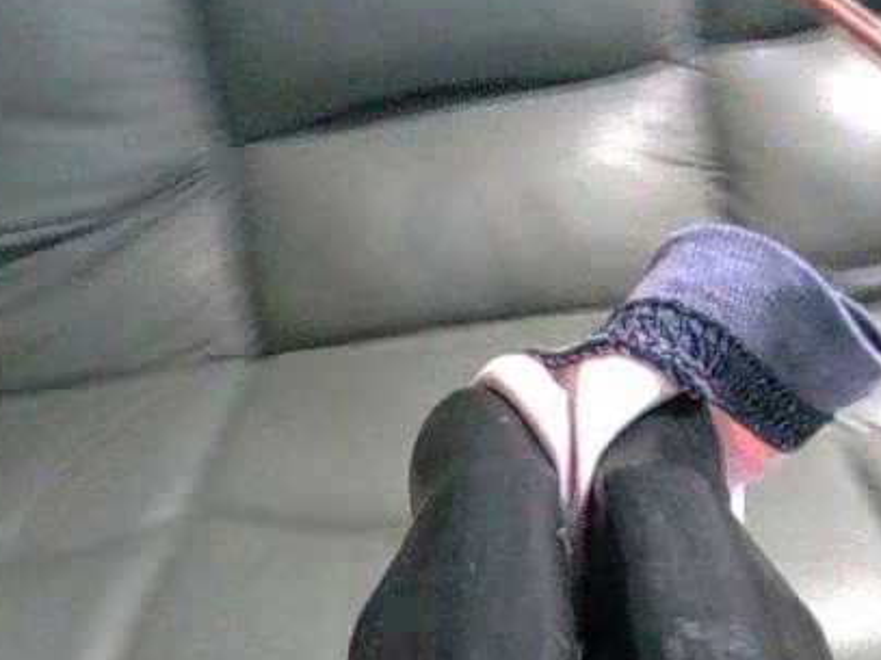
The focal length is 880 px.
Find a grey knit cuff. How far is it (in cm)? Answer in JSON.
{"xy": [754, 334], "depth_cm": 8.9}
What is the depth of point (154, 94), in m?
0.901
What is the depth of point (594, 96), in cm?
91.7
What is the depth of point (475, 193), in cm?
89.3
